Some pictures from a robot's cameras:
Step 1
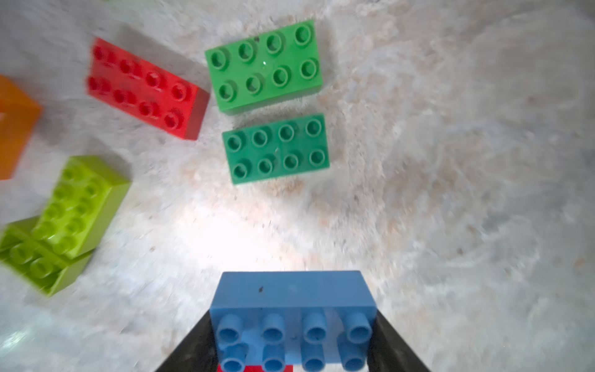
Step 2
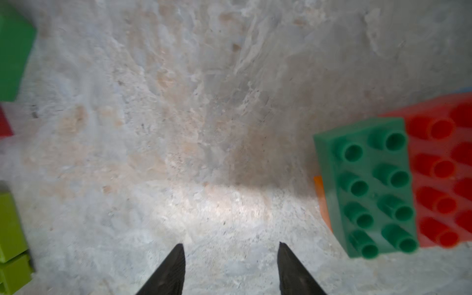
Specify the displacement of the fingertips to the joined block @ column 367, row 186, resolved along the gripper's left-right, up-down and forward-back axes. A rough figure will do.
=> Right 6 cm, up 4 cm and forward 0 cm.
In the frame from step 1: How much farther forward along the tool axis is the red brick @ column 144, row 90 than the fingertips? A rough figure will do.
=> 9 cm.
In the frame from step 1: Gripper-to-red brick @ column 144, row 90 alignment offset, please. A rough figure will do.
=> Left 10 cm and up 8 cm.
